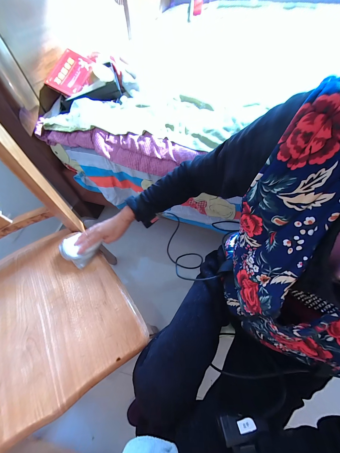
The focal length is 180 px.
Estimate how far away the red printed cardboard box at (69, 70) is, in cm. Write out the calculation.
Opposite edges: (87, 57), (64, 95)
Actual size ≈ 15.2 cm
Size in the image = sqrt((87 - 64)^2 + (95 - 57)^2) = 44 px
Depth = focal length * actual size / size in the image = 180 * 15.2 / 44 = 62.2 cm
